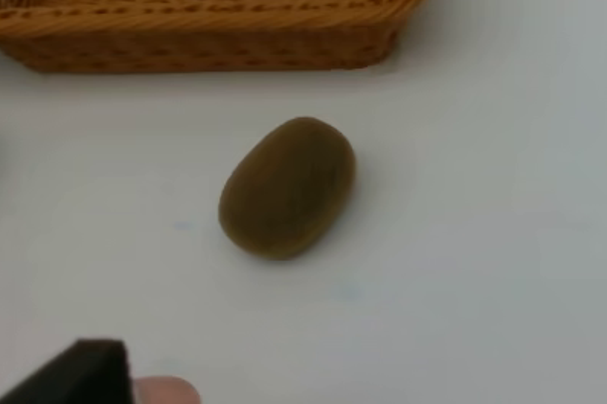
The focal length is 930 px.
Operator: Check the distance from my fingertips to the kiwi. (in cm)
Robot: 34.3 cm.
